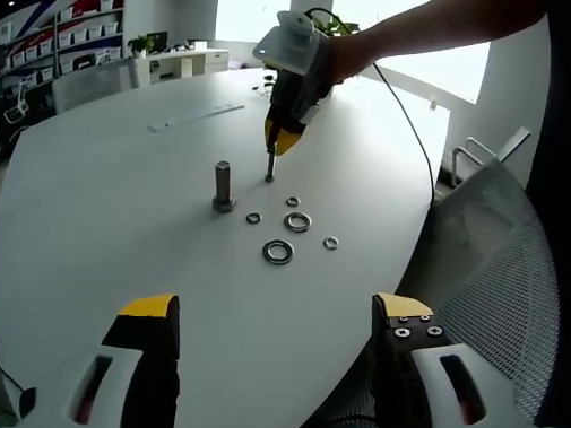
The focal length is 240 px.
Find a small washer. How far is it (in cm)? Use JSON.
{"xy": [276, 243], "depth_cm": 28.2}
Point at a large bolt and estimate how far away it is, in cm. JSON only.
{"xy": [224, 201], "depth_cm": 31.7}
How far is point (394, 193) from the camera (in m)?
0.390
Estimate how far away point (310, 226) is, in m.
0.311
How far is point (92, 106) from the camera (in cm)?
74.4
